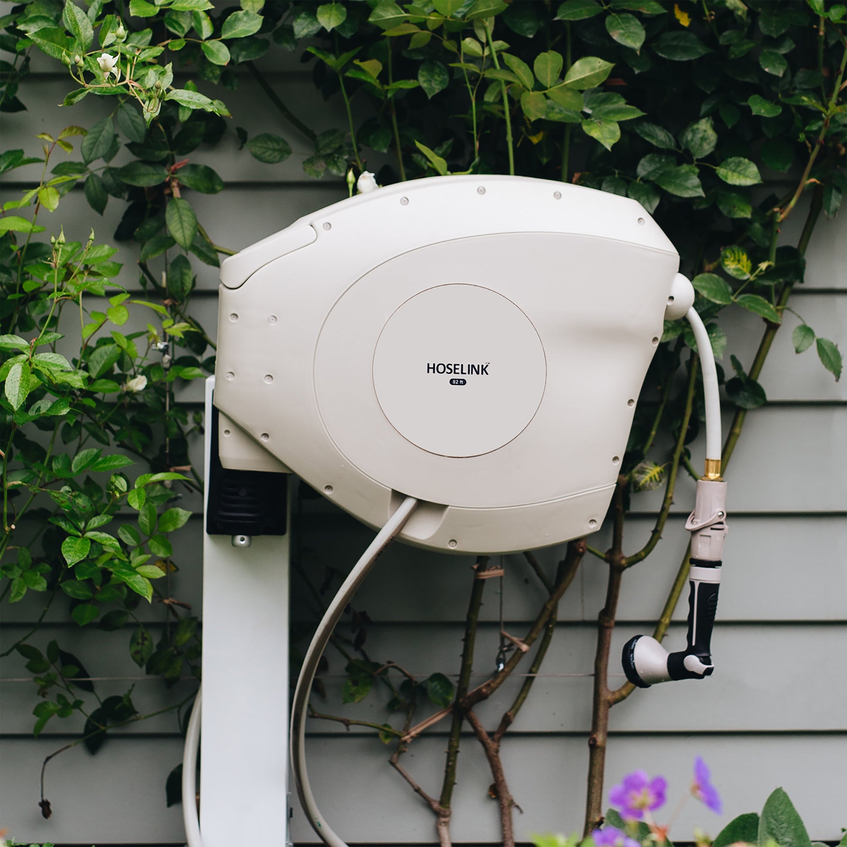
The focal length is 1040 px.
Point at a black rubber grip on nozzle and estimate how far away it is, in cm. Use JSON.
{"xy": [697, 631], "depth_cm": 112.2}
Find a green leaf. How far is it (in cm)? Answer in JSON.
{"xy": [679, 47], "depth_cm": 131.4}
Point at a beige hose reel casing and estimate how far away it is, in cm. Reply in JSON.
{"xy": [448, 356], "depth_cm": 103.2}
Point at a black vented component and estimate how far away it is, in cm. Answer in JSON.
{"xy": [243, 498], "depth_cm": 111.8}
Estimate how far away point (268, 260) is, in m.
1.027
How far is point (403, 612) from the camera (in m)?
1.386
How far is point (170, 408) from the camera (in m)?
1.366
